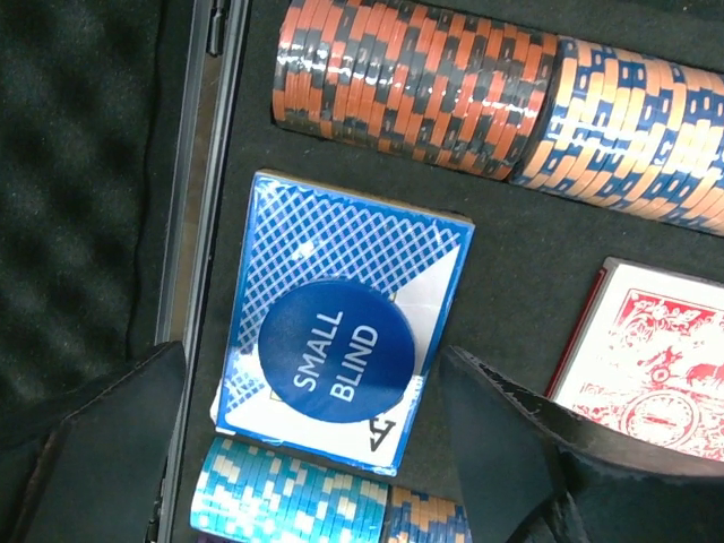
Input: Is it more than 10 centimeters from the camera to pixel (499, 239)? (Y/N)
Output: Y
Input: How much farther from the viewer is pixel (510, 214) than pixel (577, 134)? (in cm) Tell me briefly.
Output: That's about 2.4 centimeters.
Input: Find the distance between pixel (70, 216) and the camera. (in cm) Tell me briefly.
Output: 14.5 centimeters or so.
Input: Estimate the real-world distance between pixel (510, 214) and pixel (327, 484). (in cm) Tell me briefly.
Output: ~11.3 centimeters
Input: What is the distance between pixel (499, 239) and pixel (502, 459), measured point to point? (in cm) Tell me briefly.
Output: Estimated: 7.0 centimeters.
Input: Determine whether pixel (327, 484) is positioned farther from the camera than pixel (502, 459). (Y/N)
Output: Y
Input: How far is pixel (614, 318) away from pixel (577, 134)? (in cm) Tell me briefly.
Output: roughly 5.8 centimeters
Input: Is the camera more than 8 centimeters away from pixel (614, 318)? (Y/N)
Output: Y
